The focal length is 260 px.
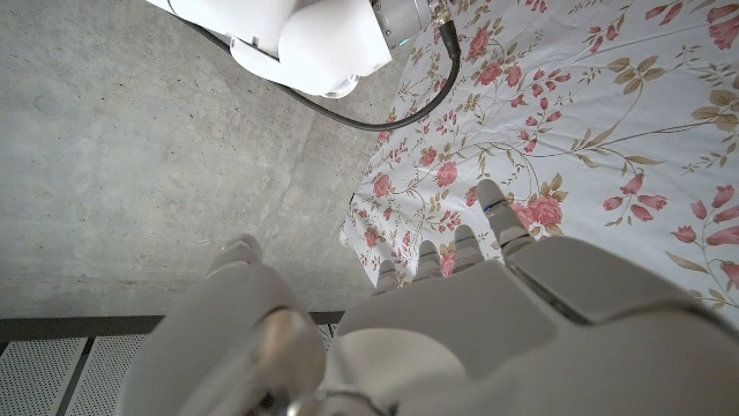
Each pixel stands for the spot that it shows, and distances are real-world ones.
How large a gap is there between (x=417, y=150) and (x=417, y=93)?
18.4cm

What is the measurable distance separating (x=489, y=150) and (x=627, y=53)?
0.745ft

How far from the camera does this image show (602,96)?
1.309 ft

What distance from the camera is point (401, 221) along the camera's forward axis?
0.710m

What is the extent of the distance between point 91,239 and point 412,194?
1024mm

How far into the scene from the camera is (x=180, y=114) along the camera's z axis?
2.474ft

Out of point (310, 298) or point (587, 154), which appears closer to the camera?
point (587, 154)

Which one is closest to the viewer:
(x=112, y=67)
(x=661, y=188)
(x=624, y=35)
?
(x=661, y=188)

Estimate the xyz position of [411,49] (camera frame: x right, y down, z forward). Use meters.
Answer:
(0.149, -0.551, 0.901)

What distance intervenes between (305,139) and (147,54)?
45.6 centimetres

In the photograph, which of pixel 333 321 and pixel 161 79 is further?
pixel 333 321

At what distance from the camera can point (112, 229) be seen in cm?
83.0

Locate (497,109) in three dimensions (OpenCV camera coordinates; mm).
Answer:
(275, -218, 549)

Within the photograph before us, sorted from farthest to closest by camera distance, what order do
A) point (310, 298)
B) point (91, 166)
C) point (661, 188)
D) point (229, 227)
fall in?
point (310, 298) > point (229, 227) > point (91, 166) > point (661, 188)

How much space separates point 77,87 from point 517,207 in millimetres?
1058

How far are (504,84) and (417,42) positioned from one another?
0.414m

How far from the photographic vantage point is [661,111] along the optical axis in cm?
34.1

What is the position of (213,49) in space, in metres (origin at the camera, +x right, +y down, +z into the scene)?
(-0.435, -0.436, 0.712)

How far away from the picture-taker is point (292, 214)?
106.7 cm

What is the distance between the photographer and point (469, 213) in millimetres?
540

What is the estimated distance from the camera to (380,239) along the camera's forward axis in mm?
770

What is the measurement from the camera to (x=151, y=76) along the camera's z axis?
689 millimetres

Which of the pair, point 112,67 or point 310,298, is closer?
point 112,67
